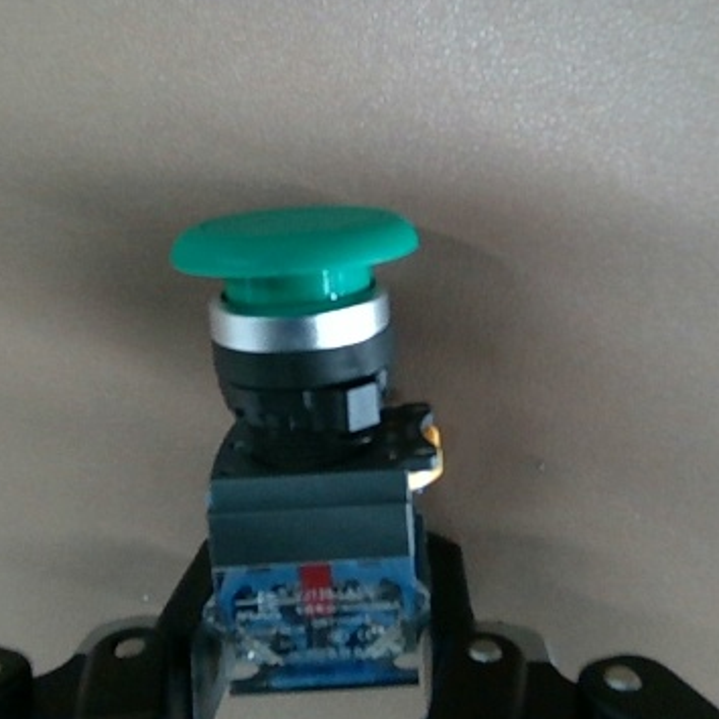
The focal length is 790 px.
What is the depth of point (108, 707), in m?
0.103
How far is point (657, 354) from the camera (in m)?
0.142
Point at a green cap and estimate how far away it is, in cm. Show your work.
Location: (285, 260)
Edges: (182, 271), (413, 250)
Apparent size = sqrt((413 - 182)^2 + (271 - 250)^2) = 232 px
True size ≈ 3.5 cm
Distance from the camera = focal length * true size / apparent size = 790 * 3.5 / 232 = 11.9 cm
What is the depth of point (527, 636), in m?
0.127
